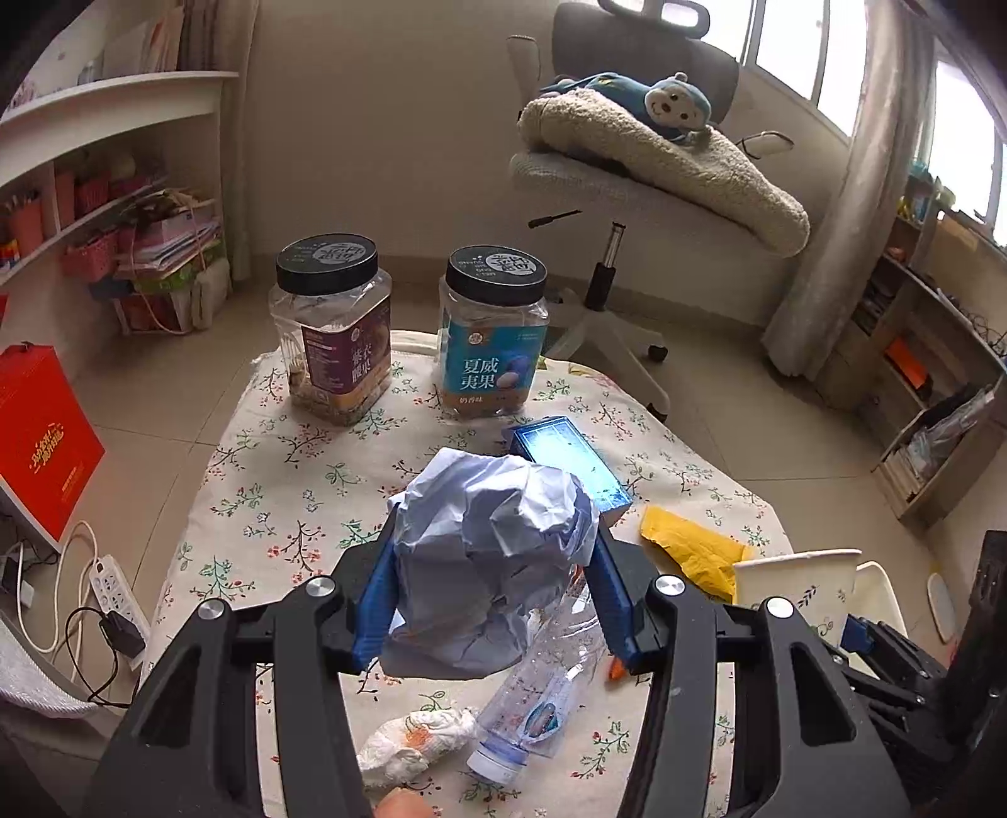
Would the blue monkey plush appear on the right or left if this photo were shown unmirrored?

right

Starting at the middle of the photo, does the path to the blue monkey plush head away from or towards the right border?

towards

